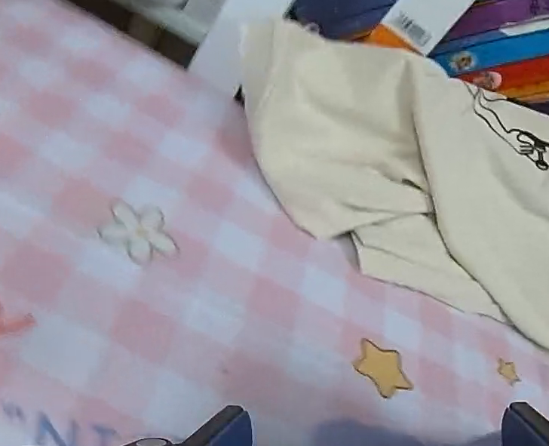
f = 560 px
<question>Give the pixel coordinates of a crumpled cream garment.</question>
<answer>(431, 182)</answer>
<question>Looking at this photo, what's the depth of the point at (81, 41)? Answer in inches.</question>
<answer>14.0 in.</answer>
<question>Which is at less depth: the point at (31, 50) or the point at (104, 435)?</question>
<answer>The point at (104, 435).</answer>
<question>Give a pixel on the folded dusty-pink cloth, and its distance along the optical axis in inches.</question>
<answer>The camera can't see the folded dusty-pink cloth from here.</answer>
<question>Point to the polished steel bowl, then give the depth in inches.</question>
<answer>I don't see any polished steel bowl in this image.</answer>
